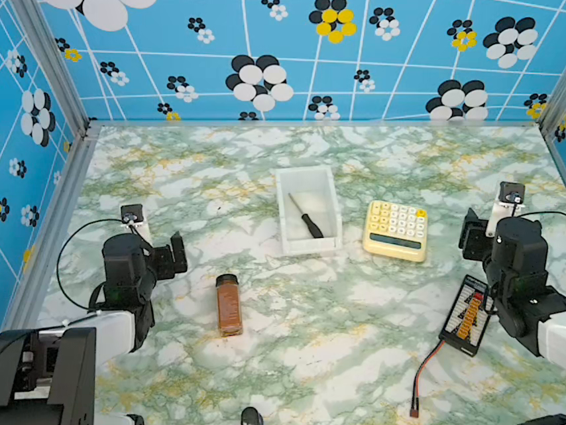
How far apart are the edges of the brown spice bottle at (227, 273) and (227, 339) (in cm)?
11.8
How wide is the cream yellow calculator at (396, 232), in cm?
12.7
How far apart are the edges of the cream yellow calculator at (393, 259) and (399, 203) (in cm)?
12.1
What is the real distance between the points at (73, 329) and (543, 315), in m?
0.550
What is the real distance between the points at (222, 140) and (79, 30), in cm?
39.8
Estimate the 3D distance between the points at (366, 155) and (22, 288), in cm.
80.1
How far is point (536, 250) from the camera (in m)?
0.636
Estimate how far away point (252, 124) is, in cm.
124.7
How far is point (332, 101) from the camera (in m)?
1.222
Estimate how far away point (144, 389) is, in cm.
83.4
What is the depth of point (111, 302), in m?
0.725
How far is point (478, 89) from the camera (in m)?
1.193
